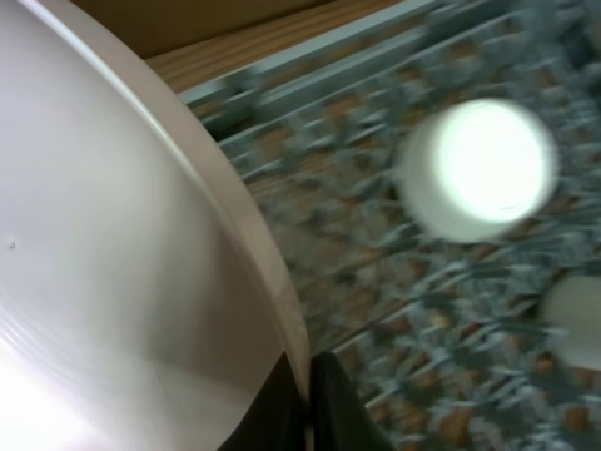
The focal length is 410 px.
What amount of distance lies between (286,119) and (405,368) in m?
0.239

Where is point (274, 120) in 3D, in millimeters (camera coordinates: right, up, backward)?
(-22, 92, -357)

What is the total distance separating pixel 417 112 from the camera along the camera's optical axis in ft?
1.225

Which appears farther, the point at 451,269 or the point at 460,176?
the point at 451,269

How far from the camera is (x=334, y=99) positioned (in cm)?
36.3

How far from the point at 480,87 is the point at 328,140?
16.3cm

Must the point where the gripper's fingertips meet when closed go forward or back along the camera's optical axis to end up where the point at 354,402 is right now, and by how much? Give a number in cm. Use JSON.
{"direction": "back", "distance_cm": 2.7}

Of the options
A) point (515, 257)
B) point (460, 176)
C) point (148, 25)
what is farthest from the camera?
point (515, 257)

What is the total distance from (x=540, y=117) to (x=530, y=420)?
0.283 m

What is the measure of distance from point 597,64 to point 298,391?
443 mm

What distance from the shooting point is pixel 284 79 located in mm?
323

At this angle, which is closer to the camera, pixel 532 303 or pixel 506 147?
pixel 506 147

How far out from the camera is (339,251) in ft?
1.165

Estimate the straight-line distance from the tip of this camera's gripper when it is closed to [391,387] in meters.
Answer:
0.279

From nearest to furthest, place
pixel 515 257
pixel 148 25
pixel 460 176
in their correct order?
pixel 460 176, pixel 148 25, pixel 515 257

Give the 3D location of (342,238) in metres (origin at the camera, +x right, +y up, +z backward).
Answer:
(0.037, -0.012, -0.357)

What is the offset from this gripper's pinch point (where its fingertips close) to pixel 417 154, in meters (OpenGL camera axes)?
(0.088, 0.088, -0.213)

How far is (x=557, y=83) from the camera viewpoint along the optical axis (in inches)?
15.55

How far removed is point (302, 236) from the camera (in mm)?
352

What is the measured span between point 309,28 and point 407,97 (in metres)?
0.119

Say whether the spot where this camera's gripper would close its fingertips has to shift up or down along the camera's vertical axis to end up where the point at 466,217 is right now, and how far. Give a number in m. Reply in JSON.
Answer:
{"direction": "up", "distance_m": 0.041}

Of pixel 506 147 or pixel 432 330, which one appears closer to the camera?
pixel 506 147

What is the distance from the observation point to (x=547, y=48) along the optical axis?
1.299ft

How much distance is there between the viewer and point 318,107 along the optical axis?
1.185 feet

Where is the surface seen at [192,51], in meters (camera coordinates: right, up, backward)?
(-0.101, 0.161, -0.378)

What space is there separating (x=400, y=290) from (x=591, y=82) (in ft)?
0.900

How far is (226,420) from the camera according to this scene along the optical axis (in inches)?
4.55
